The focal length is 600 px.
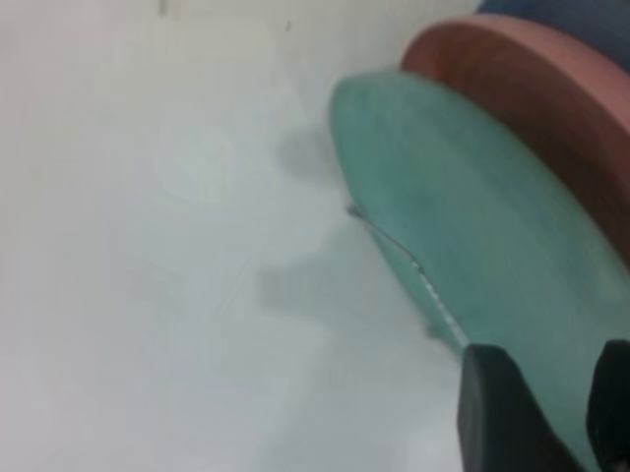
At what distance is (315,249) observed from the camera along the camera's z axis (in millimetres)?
344

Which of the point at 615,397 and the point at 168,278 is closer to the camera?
the point at 615,397

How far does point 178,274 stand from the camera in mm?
341

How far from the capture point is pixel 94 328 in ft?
1.121

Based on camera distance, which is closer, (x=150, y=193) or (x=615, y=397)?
(x=615, y=397)

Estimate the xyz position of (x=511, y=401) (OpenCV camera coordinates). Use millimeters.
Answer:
(33, 27, 100)

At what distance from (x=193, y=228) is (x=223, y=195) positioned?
2.6 centimetres

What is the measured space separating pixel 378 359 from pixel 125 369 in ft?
0.481

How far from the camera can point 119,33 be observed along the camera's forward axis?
32.2 centimetres

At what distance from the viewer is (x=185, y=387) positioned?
349 mm

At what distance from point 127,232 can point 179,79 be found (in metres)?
0.090

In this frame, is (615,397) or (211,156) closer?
(615,397)

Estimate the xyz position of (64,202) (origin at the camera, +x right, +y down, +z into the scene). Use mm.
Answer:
(-135, -22, 332)

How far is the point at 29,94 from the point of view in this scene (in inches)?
12.71

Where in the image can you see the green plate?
(464, 226)

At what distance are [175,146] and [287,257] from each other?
0.088 meters

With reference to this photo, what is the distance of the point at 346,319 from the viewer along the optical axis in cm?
35.0

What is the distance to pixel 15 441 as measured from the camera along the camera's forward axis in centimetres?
34.7
